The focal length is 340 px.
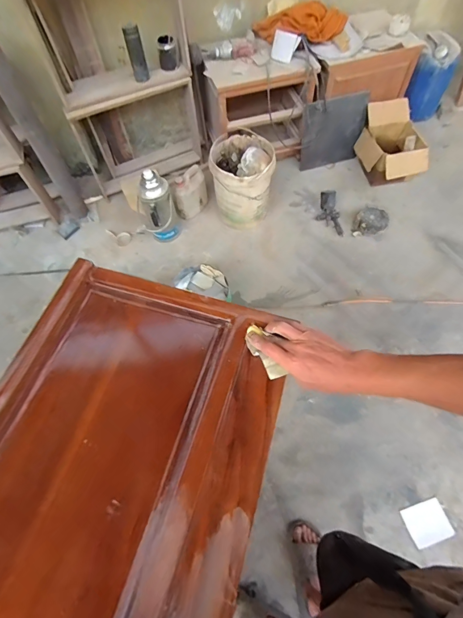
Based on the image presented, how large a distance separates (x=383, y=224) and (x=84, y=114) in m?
1.476

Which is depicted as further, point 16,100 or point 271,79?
point 271,79

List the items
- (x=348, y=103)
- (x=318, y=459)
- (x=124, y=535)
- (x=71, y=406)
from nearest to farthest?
(x=124, y=535) < (x=71, y=406) < (x=318, y=459) < (x=348, y=103)

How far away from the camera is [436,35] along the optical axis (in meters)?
1.740

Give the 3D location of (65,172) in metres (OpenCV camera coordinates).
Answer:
(-0.788, -0.650, 1.634)

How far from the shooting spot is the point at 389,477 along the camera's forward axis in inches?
47.25

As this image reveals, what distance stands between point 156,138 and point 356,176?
1.185 m

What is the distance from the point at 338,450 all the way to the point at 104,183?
67.85 inches

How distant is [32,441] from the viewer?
1.590ft

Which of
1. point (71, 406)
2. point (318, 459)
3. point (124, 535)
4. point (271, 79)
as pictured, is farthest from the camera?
point (271, 79)

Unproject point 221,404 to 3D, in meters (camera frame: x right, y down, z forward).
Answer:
(-0.014, 0.143, 0.514)

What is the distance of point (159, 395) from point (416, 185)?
5.906 feet

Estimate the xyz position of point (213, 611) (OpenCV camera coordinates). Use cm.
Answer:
(-2.1, 36.3, 41.1)

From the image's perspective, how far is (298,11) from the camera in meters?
1.548

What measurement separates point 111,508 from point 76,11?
1840 mm

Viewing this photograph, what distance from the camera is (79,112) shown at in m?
1.534

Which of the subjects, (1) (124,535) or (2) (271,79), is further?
(2) (271,79)

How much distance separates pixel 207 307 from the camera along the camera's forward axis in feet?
1.947

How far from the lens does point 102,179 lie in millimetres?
1919

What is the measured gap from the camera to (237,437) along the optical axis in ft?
1.630

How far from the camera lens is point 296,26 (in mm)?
1562

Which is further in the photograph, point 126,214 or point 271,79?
point 126,214

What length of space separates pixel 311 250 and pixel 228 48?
100.8 cm
